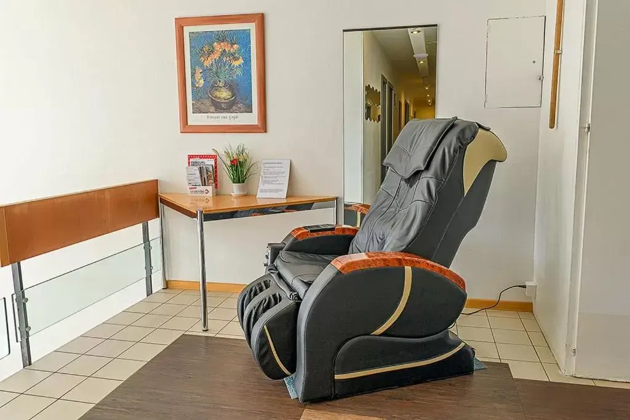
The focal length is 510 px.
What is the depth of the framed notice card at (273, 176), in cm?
345.7
